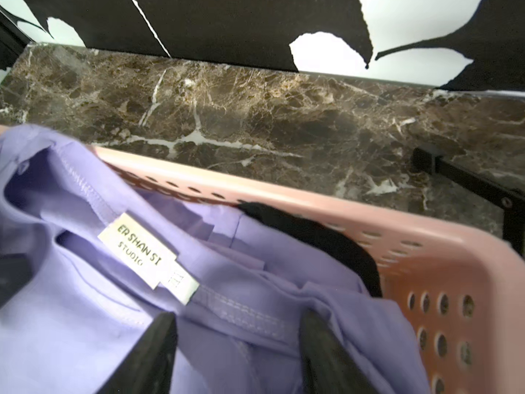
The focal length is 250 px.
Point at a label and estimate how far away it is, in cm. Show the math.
Position in the image: (137, 249)
Opposite edges: (110, 223), (191, 296)
Size in pixels = sqrt((191 - 110)**2 + (296 - 223)**2) = 109 px
Actual size ~ 5.2 cm
Distance = focal length * actual size / size in pixels = 250 * 5.2 / 109 = 11.9 cm
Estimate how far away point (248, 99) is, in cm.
23.9
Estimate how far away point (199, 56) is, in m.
0.287
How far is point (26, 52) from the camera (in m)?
0.391
